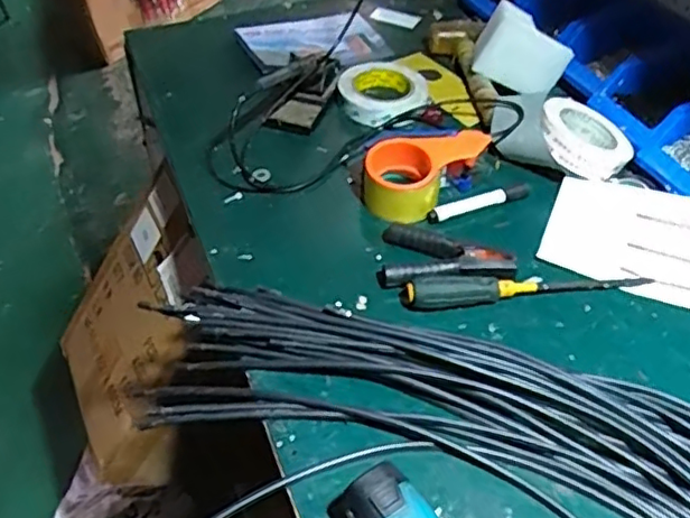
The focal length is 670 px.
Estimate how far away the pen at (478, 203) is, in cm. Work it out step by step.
Opposite edges: (426, 217), (529, 188)
True span across the view ≈ 12.4 cm
Apparent span = √((529 - 426)² + (217 - 188)²) = 107 px
Distance from the camera = focal length · true span / apparent span = 670 · 12.4 / 107 = 77.6 cm
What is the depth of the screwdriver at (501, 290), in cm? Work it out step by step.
Opposite edges: (398, 296), (654, 280)
True span across the view ≈ 25.7 cm
Apparent span = √((654 - 398)² + (296 - 280)²) = 256 px
Distance from the camera = focal length · true span / apparent span = 670 · 25.7 / 256 = 67.3 cm
